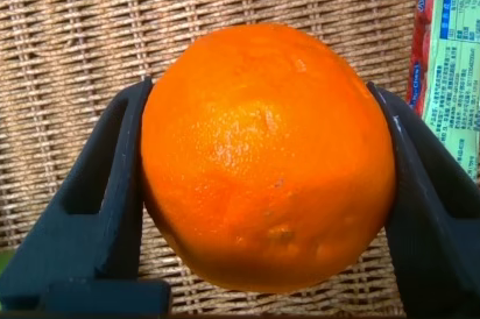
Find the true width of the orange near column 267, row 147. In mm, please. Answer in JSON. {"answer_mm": 57}
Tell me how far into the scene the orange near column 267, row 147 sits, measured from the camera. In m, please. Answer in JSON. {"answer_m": 0.076}
